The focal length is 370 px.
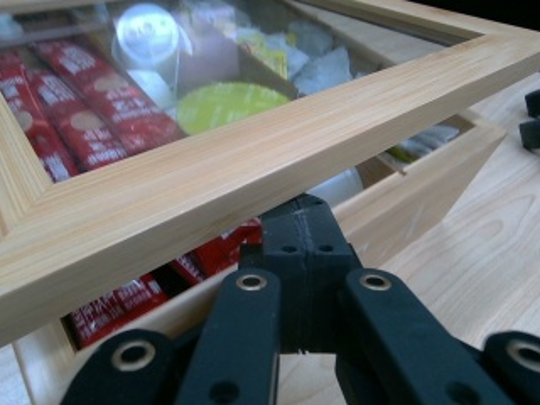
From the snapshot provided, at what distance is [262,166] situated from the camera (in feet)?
0.27

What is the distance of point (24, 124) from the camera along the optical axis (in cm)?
14.0

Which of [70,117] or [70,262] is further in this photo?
[70,117]

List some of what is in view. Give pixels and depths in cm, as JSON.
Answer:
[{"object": "yellow capsule", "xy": [232, 105], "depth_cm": 15.9}]

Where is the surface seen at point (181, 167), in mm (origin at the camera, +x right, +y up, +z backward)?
(-20, 8, -80)

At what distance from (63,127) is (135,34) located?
0.10 metres

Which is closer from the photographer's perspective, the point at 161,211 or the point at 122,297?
the point at 161,211

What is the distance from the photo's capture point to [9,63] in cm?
17.2

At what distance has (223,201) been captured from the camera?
7.6 cm

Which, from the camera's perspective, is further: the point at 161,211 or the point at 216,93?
the point at 216,93

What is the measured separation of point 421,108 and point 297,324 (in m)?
0.07

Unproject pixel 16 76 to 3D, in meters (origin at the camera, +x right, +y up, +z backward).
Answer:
(-0.118, 0.058, -0.164)

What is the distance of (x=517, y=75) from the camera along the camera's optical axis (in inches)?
6.26

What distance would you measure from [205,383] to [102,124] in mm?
135

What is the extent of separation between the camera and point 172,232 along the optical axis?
0.235ft

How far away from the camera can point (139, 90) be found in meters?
0.17

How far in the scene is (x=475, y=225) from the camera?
25.1 cm

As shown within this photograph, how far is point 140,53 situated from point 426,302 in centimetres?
21.9
